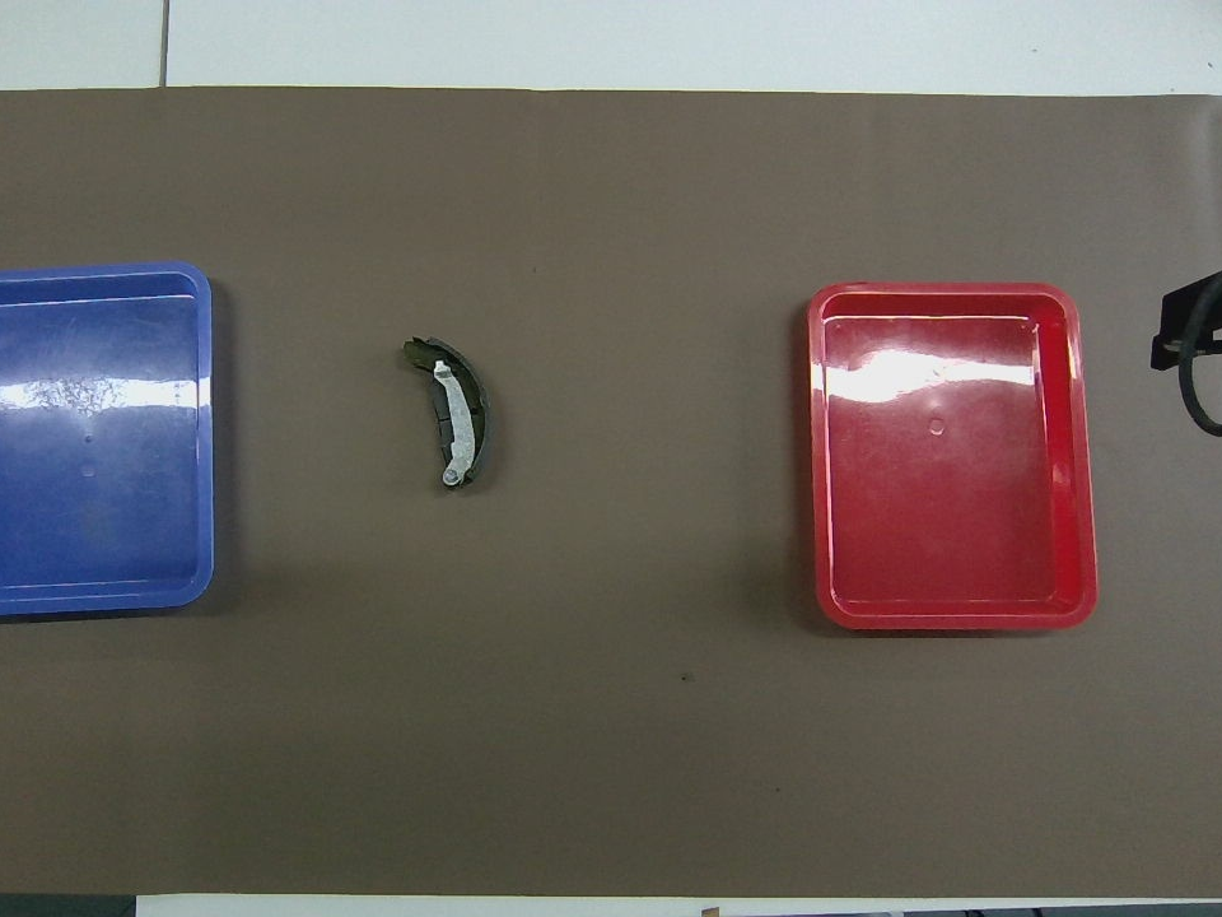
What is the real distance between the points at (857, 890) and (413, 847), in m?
0.416
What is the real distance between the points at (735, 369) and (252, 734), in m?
0.588
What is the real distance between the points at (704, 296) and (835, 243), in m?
0.144
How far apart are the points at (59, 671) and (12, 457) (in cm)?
21.3
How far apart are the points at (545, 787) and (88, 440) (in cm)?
55.5
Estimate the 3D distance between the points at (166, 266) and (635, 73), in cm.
51.8
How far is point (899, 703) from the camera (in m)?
0.837
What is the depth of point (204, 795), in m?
0.816
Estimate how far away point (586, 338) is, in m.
0.877
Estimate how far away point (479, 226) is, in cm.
88.7
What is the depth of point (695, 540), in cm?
84.7
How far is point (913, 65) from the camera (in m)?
0.908
